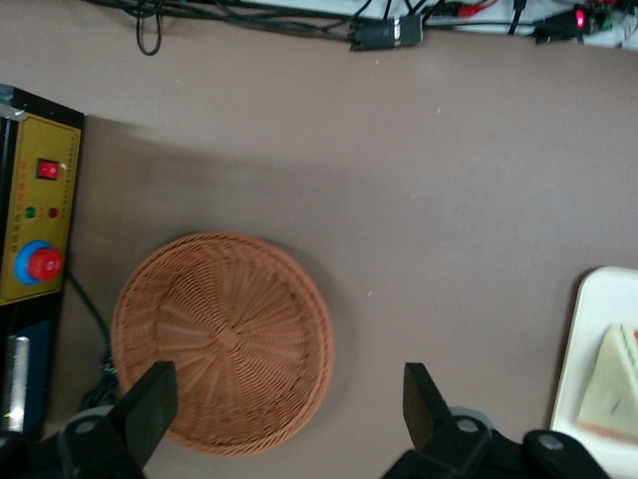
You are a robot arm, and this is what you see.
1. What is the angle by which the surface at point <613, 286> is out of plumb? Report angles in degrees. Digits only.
88
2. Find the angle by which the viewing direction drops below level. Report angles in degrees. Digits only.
84
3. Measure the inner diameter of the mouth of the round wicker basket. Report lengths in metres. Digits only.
0.272
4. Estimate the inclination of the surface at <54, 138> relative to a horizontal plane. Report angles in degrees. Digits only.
87
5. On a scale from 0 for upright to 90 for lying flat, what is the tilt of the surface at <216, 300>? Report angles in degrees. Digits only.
87
